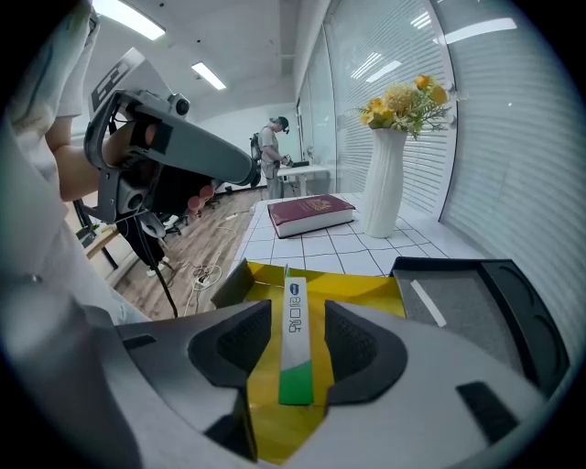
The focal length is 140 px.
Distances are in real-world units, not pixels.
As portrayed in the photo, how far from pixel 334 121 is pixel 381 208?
4.522 feet

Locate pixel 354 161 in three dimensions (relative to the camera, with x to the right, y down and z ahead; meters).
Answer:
(0.454, -0.549, 0.938)

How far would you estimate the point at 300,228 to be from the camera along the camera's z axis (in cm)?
34.4

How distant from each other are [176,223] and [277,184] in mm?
2563

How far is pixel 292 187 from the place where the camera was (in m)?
2.66

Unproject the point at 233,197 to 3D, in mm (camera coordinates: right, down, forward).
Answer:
(-1843, -1090, 3884)

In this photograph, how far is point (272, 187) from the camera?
231.3 centimetres

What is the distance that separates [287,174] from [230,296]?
5.431ft

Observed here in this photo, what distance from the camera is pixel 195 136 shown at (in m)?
0.07

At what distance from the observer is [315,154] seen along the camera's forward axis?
82.46 inches

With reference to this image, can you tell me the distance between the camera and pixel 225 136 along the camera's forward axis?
11.348ft

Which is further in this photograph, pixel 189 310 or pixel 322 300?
pixel 189 310

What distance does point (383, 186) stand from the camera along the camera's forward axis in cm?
24.9

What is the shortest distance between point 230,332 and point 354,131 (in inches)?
47.45

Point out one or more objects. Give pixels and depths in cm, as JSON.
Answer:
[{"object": "person", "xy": [272, 150], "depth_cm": 177.4}, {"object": "small package", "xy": [295, 340], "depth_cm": 8.4}, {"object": "yellow-lined box", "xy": [367, 291], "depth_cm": 16.9}]

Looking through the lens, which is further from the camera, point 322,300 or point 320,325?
point 322,300

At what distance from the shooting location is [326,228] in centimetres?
36.4

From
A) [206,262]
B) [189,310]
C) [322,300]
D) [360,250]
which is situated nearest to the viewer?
[322,300]
